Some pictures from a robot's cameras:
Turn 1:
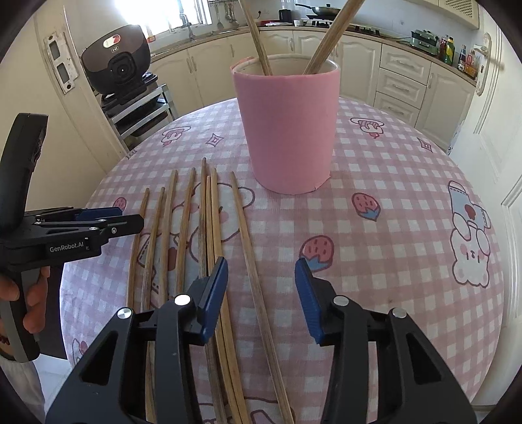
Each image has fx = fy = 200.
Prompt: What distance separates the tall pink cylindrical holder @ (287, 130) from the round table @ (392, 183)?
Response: 12.9 cm

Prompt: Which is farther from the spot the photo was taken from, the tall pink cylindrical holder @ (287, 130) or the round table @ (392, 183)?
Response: the round table

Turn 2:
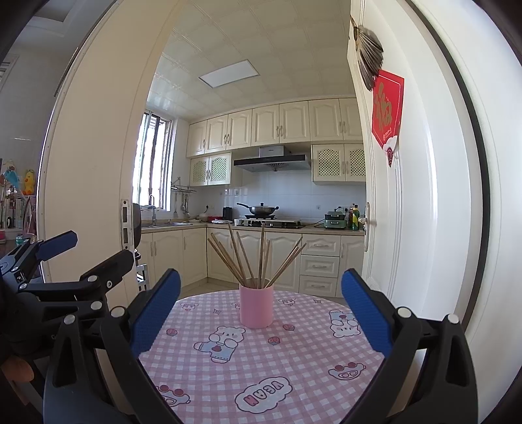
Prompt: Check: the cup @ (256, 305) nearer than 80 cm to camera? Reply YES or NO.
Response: YES

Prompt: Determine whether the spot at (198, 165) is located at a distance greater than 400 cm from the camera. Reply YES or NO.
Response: NO

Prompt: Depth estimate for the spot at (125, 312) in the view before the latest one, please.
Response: 6.2 cm

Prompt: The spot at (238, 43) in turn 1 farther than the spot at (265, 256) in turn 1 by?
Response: 119.9 cm

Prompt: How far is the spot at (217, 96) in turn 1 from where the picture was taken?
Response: 159.3 cm

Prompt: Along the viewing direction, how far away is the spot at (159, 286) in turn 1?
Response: 14.0 cm

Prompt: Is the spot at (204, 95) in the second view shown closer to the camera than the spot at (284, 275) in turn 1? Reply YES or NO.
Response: NO

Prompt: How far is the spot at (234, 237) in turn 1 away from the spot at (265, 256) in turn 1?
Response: 3.1 cm

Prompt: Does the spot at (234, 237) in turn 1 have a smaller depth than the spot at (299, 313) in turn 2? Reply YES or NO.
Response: YES

